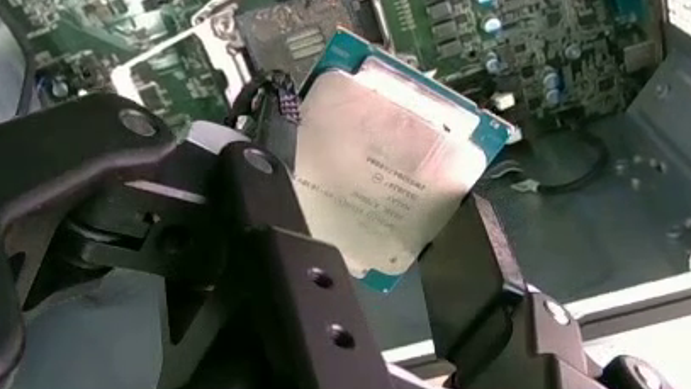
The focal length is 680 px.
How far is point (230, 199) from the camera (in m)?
0.105
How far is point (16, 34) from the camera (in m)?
0.338
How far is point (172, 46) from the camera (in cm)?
35.1
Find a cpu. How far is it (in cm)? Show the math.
Position in the image: (393, 165)
Endpoints: (301, 88), (450, 214)
Apparent size = √((450 - 301)² + (214 - 88)²) = 195 px
Actual size ≈ 4.6 cm
Depth = focal length × actual size / apparent size = 680 × 4.6 / 195 = 16.0 cm
